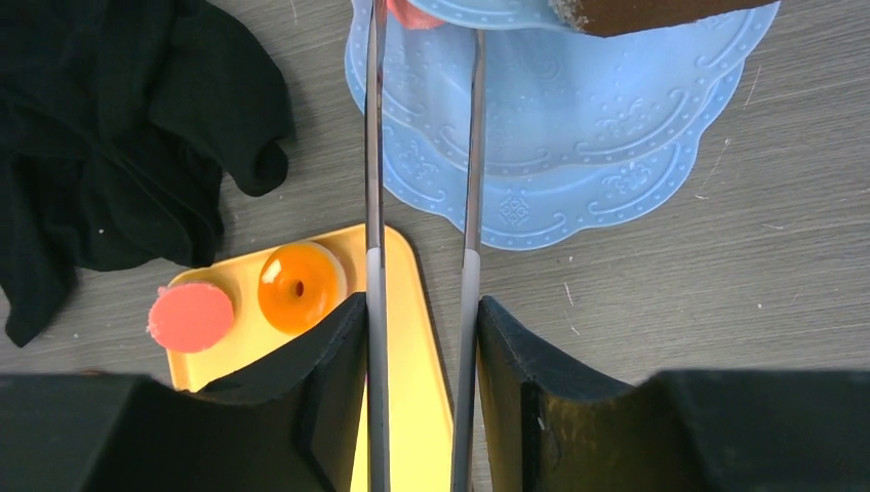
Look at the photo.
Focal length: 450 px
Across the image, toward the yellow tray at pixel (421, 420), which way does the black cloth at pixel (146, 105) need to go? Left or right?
Right

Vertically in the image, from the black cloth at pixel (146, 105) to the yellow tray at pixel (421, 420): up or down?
Down

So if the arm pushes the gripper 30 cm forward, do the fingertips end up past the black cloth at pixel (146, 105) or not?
Yes

